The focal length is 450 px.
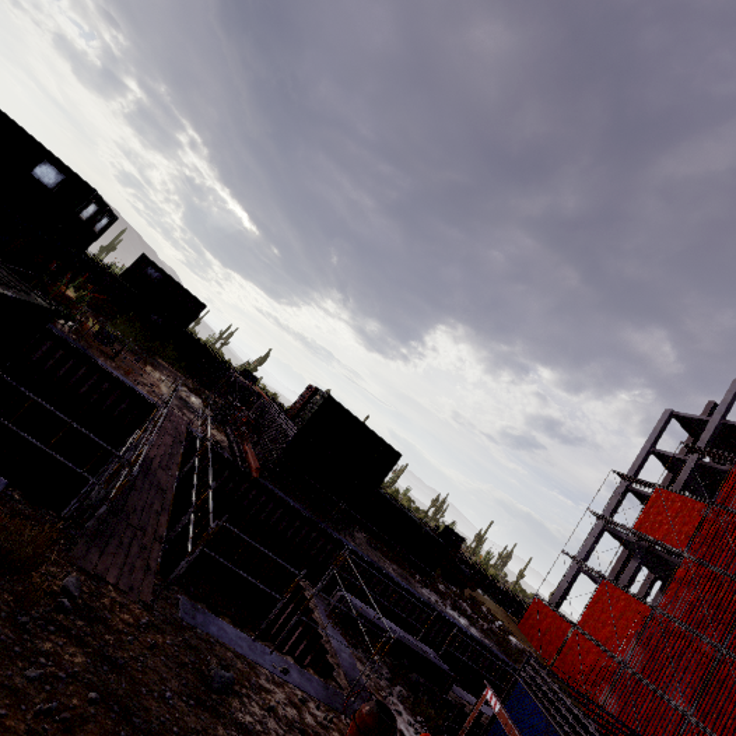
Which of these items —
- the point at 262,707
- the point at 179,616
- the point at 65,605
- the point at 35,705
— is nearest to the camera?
the point at 35,705

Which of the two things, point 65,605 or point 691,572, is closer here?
point 65,605

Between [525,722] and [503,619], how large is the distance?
31505 mm

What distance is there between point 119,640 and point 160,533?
10.7 ft

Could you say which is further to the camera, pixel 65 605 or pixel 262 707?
pixel 262 707

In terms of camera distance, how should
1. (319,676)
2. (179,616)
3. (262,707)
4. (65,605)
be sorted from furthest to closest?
(319,676)
(179,616)
(262,707)
(65,605)

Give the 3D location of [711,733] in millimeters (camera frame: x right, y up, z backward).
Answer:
(17697, -18756, -24600)

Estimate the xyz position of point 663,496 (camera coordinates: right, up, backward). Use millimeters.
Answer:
(21870, -9342, -34012)

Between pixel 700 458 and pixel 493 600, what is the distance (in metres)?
20.2

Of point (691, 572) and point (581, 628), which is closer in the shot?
point (691, 572)

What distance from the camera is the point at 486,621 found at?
98.7 ft

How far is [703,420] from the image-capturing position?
38123mm

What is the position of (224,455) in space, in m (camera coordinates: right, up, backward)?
(-6.26, -3.73, -19.74)

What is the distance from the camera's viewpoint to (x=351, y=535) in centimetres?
2423

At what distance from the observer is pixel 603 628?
3156 cm

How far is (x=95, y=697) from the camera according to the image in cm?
484

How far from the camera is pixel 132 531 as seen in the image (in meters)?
8.29

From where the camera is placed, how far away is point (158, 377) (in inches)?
993

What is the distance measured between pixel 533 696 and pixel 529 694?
10 cm

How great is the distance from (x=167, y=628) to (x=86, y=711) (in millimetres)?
2042

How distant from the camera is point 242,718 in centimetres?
620

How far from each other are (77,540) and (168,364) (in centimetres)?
2817

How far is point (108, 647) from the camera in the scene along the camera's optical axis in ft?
18.4
